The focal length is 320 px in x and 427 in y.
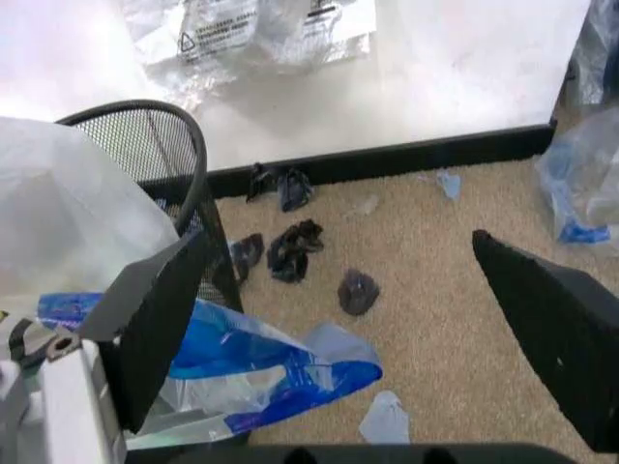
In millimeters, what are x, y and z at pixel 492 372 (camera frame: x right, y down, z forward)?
(233, 129, 389)

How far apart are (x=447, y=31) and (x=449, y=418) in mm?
411

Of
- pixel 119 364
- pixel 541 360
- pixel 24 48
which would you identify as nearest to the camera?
pixel 119 364

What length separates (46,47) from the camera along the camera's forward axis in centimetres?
48.2

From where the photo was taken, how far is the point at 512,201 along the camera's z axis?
0.533m

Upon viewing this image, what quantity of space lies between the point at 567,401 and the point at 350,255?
440 mm

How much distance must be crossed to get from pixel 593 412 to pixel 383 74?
492mm

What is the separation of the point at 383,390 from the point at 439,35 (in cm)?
39.9

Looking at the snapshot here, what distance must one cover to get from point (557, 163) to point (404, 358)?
14.24 inches

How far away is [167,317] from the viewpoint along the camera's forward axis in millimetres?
89

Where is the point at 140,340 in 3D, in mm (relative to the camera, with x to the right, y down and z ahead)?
(-40, 19, 75)

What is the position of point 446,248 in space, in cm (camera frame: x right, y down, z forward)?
(22.4, 1.7, 50.0)

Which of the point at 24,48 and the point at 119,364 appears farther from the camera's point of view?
the point at 24,48

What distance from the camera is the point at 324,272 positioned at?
0.512 meters

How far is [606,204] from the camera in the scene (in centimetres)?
44.7

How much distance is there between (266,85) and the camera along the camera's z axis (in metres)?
0.518

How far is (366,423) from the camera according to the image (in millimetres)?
378

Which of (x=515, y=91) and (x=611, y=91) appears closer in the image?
(x=515, y=91)

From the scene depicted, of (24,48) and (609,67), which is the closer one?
(24,48)

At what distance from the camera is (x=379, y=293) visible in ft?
1.558

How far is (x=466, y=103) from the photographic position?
21.08 inches

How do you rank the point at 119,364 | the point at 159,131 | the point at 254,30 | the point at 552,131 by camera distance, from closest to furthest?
1. the point at 119,364
2. the point at 159,131
3. the point at 254,30
4. the point at 552,131

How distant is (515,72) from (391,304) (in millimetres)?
355
